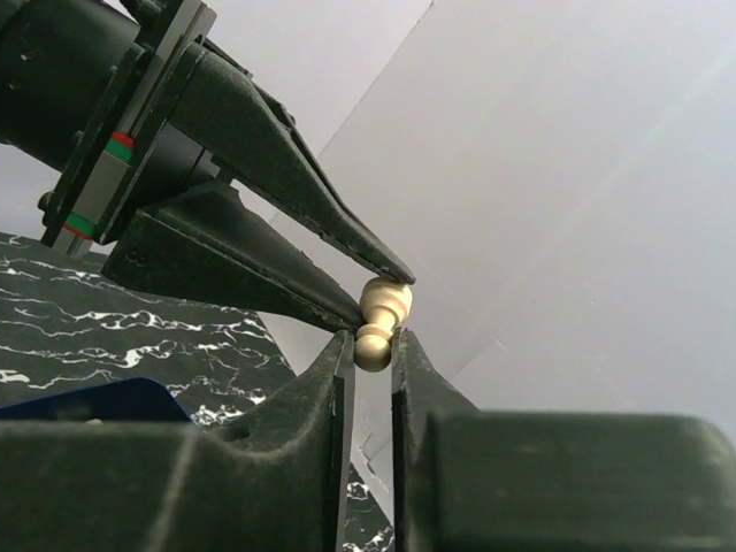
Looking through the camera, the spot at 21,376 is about 16.6 inches away.
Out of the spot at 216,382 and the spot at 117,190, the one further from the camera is the spot at 216,382.
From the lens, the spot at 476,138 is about 24.9 inches away.
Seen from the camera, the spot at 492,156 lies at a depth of 24.2 inches.
